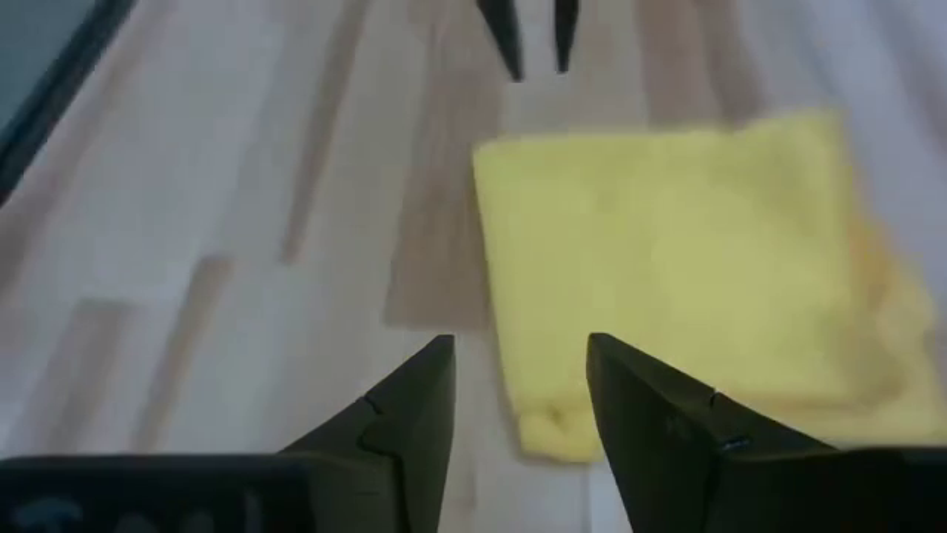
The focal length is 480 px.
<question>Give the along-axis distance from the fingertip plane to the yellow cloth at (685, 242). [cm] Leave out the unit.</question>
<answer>12.3</answer>
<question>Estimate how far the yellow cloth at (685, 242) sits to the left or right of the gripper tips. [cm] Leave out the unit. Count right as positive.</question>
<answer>+9.1</answer>
